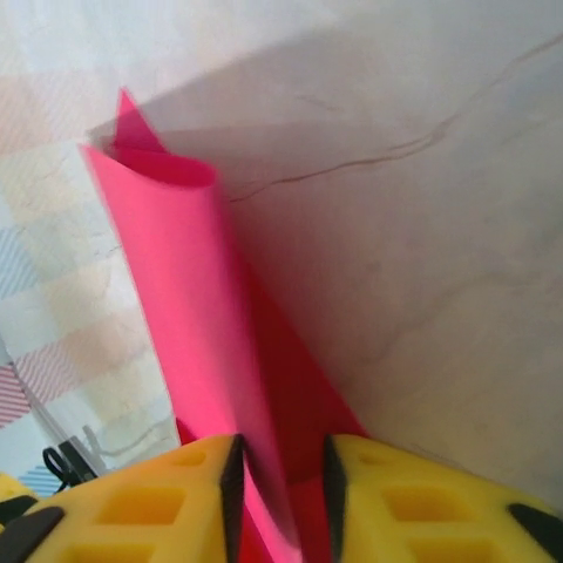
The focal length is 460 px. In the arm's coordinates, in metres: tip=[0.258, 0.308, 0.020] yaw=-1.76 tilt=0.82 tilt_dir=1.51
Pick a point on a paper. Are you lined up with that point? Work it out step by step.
Paper: pixel (241, 374)
Spot straight below the gripper: (283, 457)
Offset right in the picture ~ -0.013 m
Offset up in the picture ~ 0.013 m
Picture right, in the arm's axes = (cos(yaw), sin(yaw)) = (cos(-1.76), sin(-1.76)) = (-0.188, -0.982)
Picture up, in the arm's axes = (-sin(yaw), cos(yaw)) = (0.982, -0.188)
Move = offset right * picture right + offset up * picture up = -0.013 * (-0.188, -0.982) + 0.013 * (0.982, -0.188) = (0.015, 0.010) m
Goal = tip + move = (0.258, 0.308) + (0.015, 0.010) = (0.273, 0.318) m
Length of the move = sqrt(0.015**2 + 0.010**2) = 0.018 m
Lined up (within 0.02 m)? 0.018 < 0.02, so yes
